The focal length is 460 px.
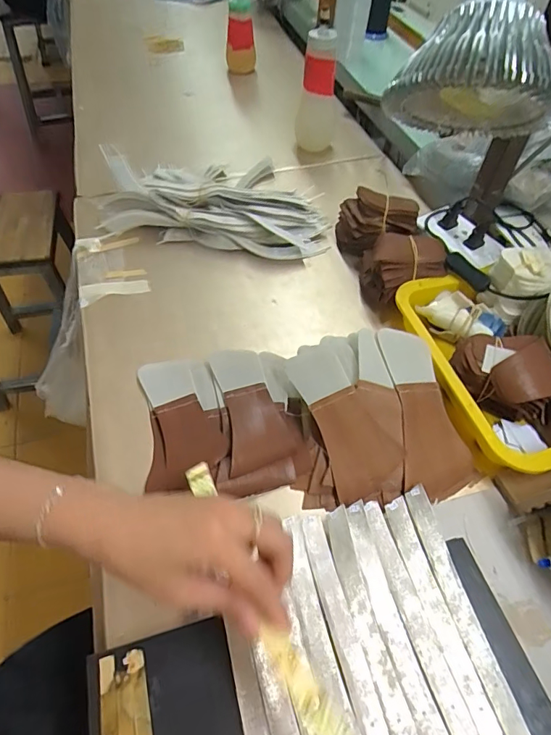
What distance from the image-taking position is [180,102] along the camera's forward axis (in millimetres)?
884

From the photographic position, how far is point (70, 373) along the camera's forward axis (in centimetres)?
63.1

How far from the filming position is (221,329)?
53.9 centimetres

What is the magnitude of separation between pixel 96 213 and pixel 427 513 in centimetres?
58.8

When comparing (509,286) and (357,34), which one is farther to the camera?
(357,34)

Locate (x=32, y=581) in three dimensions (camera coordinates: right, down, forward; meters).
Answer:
(-0.546, 0.481, 1.029)

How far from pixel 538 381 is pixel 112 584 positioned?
413mm

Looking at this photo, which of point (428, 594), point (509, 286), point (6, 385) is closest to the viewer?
point (428, 594)

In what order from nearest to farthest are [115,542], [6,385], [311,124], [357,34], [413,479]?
[115,542] < [413,479] < [311,124] < [357,34] < [6,385]

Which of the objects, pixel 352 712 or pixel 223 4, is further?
pixel 223 4

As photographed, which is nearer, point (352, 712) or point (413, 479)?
point (352, 712)

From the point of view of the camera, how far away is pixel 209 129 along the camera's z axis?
859 mm

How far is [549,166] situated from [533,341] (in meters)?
0.357

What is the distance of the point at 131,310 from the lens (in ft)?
1.847

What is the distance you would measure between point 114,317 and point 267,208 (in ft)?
0.836

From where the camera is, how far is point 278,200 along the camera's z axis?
2.107 ft

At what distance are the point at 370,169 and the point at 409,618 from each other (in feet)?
2.189

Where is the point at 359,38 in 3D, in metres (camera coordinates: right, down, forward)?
(0.186, -0.725, 1.016)

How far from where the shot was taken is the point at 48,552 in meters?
1.052

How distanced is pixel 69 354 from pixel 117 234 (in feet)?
0.593

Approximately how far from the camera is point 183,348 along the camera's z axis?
1.705 ft

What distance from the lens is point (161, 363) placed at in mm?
510

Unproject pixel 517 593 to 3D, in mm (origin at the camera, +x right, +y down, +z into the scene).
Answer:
(201, 188, 381)
